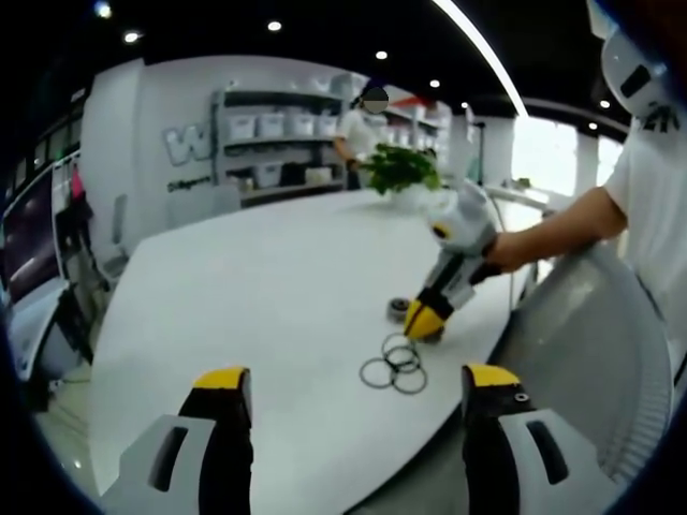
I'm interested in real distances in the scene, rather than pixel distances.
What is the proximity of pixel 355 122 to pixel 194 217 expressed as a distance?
4.405 ft

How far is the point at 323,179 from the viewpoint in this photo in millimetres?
2603

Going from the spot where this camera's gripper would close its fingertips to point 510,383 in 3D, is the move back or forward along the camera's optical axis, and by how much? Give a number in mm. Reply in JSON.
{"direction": "back", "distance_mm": 42}

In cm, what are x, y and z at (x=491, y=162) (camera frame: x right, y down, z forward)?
(310.2, -225.4, 401.0)

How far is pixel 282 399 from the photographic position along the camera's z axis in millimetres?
210

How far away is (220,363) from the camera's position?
0.245m

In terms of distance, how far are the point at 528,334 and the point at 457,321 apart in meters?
0.124

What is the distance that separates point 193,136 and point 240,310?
254.2 cm

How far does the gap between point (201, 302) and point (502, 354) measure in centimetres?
52.2

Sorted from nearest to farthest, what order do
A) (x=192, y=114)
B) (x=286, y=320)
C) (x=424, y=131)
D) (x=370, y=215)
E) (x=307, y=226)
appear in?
(x=286, y=320) < (x=307, y=226) < (x=370, y=215) < (x=192, y=114) < (x=424, y=131)

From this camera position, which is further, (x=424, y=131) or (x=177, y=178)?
(x=424, y=131)

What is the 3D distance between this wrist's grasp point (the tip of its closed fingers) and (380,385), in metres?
0.142

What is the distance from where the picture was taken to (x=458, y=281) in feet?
0.807

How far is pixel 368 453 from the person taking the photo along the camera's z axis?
0.513 feet

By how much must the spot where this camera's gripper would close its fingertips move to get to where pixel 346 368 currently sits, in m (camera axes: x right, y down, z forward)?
(-0.009, 0.066, 0.138)

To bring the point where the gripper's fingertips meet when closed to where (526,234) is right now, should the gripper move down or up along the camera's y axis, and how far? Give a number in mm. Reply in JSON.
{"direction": "up", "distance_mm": 99}

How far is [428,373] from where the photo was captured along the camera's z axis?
0.788 feet

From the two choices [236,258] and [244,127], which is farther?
[244,127]

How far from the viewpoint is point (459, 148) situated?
13.862 feet

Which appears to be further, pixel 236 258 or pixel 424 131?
pixel 424 131

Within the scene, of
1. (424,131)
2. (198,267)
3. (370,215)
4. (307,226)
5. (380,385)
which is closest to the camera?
(380,385)

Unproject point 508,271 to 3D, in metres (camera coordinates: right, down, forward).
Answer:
(0.220, 0.011, 0.265)

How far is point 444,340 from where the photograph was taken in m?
0.289

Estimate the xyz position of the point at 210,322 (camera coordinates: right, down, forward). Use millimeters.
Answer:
(-230, 96, 317)

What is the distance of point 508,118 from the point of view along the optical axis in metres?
3.316

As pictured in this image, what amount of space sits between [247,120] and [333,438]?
2.312 metres

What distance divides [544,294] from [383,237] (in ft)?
1.525
